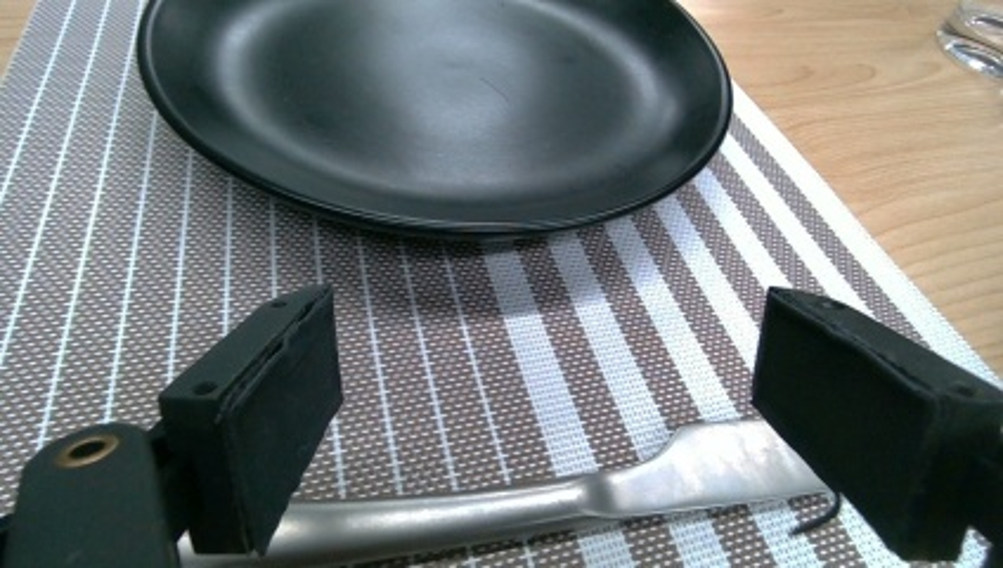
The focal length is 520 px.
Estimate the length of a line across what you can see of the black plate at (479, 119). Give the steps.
Actual size ~ 17.8 cm
Edges: (166, 118), (727, 118)
Size in the image = 727 - 166 = 561 px
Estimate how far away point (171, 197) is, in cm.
16.3
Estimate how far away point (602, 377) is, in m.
0.145
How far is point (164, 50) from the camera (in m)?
0.166
